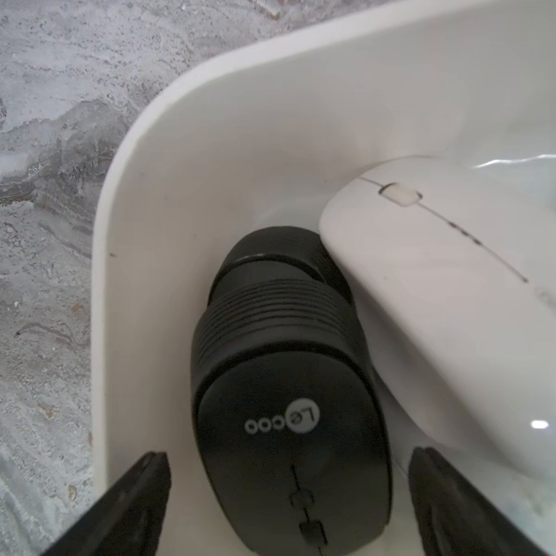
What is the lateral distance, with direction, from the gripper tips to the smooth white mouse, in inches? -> Right 2.2 inches
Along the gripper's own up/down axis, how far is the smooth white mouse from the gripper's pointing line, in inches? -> Up 1.6 inches
